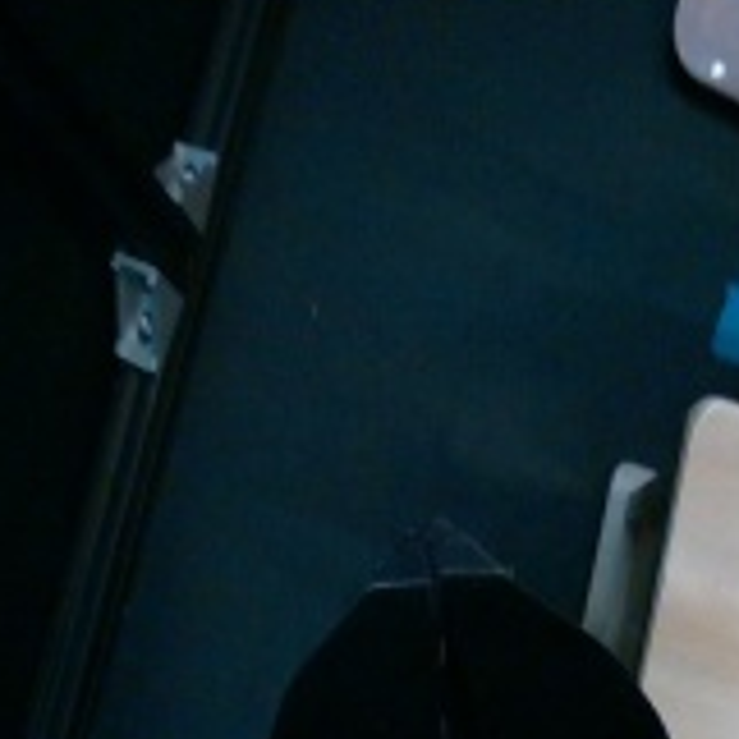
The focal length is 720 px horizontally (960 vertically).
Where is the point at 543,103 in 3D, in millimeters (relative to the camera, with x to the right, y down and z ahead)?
(80, -90, 331)

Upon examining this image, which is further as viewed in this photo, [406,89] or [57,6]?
[406,89]

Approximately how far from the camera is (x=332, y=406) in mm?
318

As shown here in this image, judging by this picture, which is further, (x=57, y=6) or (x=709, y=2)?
(x=709, y=2)

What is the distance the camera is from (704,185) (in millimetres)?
317

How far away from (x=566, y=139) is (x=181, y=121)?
0.558ft

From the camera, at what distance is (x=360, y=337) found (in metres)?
0.322

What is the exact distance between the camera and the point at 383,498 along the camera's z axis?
30.8cm

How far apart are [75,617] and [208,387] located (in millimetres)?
92

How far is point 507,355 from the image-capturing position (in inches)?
12.35

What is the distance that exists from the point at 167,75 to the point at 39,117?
0.265 feet

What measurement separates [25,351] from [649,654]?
8.74 inches

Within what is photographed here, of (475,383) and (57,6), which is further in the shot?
(475,383)

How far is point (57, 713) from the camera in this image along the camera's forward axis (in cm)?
29.4

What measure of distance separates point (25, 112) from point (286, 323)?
12.6 centimetres

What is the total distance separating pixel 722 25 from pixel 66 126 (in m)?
0.280

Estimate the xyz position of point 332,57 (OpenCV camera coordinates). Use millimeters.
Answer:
(-17, -109, 346)

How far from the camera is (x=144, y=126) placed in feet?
0.966

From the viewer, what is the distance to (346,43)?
0.347 metres

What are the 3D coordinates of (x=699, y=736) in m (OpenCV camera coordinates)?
(0.087, 0.072, 0.179)

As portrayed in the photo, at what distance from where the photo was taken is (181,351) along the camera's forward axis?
1.053 feet
